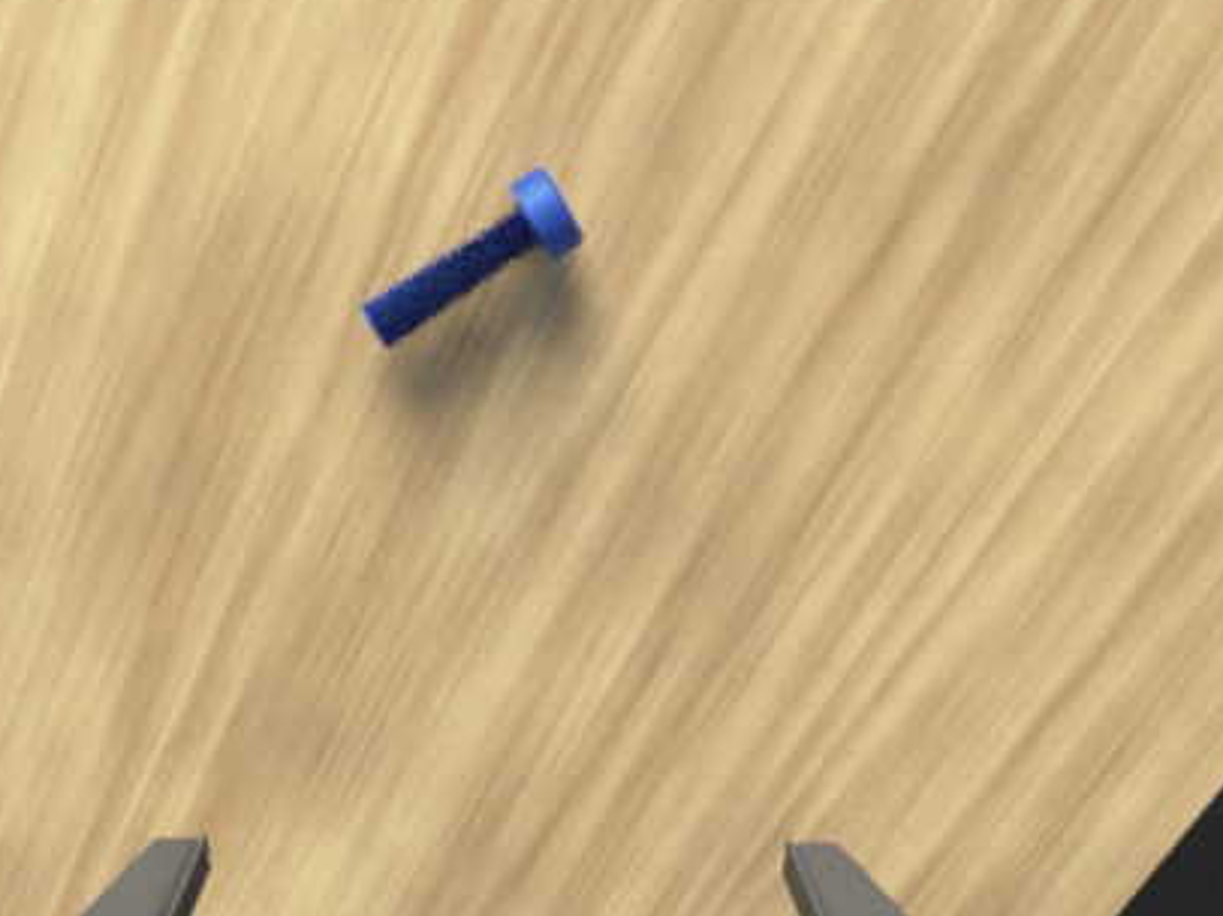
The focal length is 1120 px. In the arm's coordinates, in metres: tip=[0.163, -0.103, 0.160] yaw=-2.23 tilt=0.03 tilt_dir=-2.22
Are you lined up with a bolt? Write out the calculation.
Bolt: pixel (483, 257)
Going straight down, the gripper lands at: (480, 543)
Gap right in the picture ≈ 0.000 m
Gap up in the picture ≈ 0.057 m
Picture right, in the arm's axes = (cos(yaw), sin(yaw)) = (cos(-2.23), sin(-2.23)) = (-0.612, -0.790)
Picture up, in the arm's axes = (-sin(yaw), cos(yaw)) = (0.790, -0.612)
Move = gap right * picture right + gap up * picture up = 0.000 * (-0.612, -0.790) + 0.057 * (0.790, -0.612) = (0.045, -0.035) m
Target = tip + move = (0.163, -0.103) + (0.045, -0.035) = (0.208, -0.138) m
Distance to move = sqrt(0.045^2 + (-0.035)^2) = 0.057 m
Lined up (within 0.02 m)? 0.057 >= 0.02, so no
